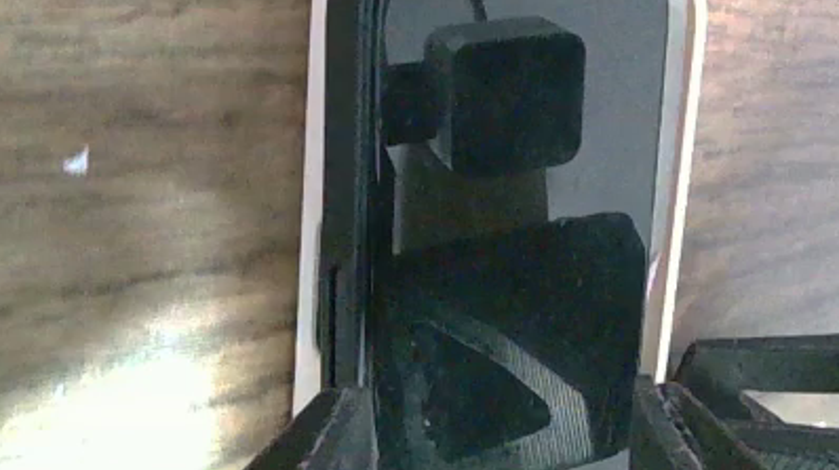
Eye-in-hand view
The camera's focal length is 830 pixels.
To center on the white phone case near x=315, y=253, the arm must translate left.
The z-distance from the camera to the cased phone near x=532, y=253 is 14 cm.
Along where the gripper points, the separation between its tips and the white phone case near x=315, y=253 is 3 cm.
